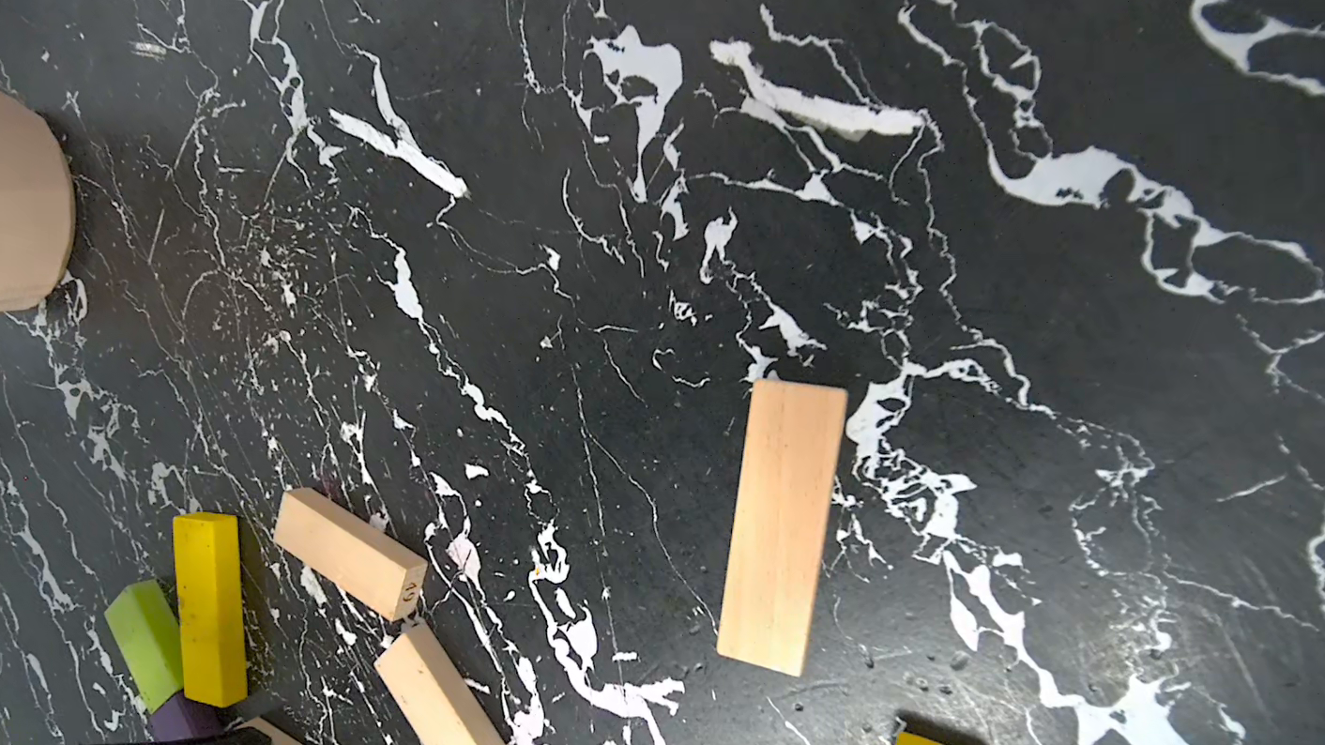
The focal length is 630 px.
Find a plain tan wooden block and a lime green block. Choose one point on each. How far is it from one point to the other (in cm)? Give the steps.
Plain tan wooden block: pixel (799, 415), depth ≈ 20.2 cm
Lime green block: pixel (142, 622), depth ≈ 33.8 cm
Gap in the image plane ≈ 33.1 cm
Depth gap = 33.8 − 20.2 = 13.6 cm
Straight-line distance = √(gap in the image plane² + depth gap²) = √(33.1² + 13.6²) = 35.8 cm
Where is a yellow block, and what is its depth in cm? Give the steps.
Location: (210, 614)
Edges: (203, 513), (216, 705)
Size in pixels = √((216 − 203)² + (705 − 513)²) = 192 px
Actual size ≈ 9.2 cm
Depth = focal length × actual size / size in pixels = 630 × 9.2 / 192 = 30.2 cm
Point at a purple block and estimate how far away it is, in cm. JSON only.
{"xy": [179, 707], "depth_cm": 33.2}
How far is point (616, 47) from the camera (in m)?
0.23
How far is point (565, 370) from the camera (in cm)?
24.8
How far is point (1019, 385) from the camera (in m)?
0.19
